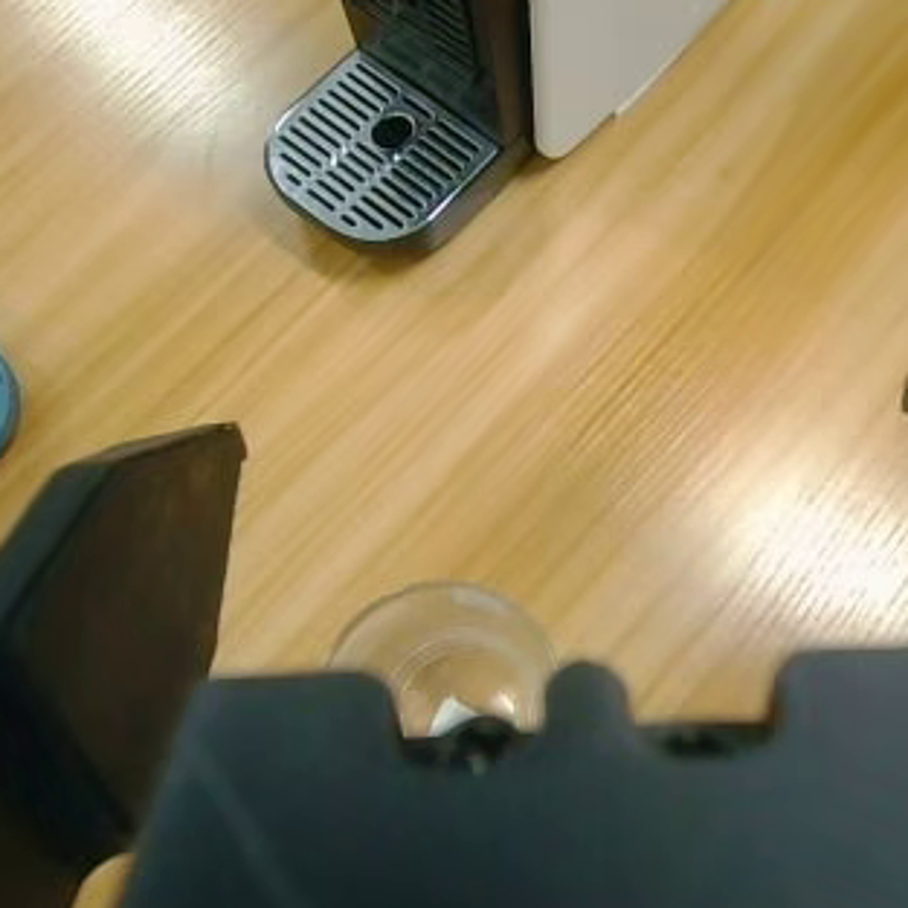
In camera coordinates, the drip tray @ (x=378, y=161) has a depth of 36.4 centimeters.
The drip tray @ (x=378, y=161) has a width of 8.9 centimeters.
